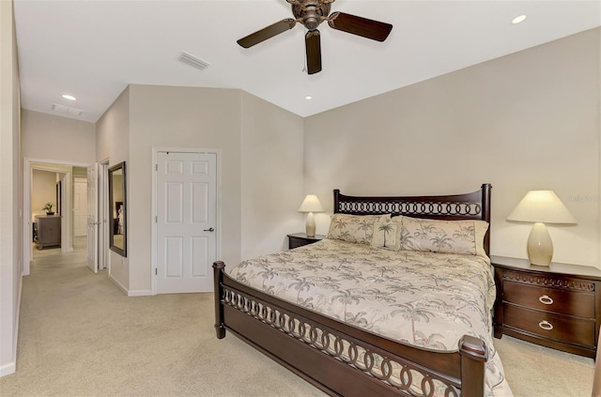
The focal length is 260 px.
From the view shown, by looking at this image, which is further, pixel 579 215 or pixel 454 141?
pixel 454 141

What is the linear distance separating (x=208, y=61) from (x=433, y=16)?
249 centimetres

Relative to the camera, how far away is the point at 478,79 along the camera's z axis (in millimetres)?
3227

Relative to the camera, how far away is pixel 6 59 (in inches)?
80.5

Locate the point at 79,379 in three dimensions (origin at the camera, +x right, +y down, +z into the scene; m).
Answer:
(-1.74, 1.43, 2.03)

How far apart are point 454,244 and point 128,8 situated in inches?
158

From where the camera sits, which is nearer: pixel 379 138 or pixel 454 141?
pixel 454 141

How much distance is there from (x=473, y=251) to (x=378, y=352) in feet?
6.62

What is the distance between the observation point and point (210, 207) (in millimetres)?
4004

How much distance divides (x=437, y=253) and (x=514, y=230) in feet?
3.12

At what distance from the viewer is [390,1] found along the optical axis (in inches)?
86.5

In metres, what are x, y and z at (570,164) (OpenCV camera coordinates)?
(2.81, -0.35, 2.68)

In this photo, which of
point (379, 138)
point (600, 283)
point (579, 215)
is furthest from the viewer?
point (379, 138)

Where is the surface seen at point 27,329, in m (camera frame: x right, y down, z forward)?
(-2.95, 1.42, 2.78)

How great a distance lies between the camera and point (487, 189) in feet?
10.00

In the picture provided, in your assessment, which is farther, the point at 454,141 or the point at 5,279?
the point at 454,141

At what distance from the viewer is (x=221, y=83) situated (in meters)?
3.84

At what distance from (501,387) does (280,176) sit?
12.8 feet

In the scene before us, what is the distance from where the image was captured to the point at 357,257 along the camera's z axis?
280 centimetres

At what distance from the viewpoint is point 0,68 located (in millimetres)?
2012

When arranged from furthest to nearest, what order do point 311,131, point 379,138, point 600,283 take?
point 311,131 → point 379,138 → point 600,283

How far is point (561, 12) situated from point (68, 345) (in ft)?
18.4

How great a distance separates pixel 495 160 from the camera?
123 inches
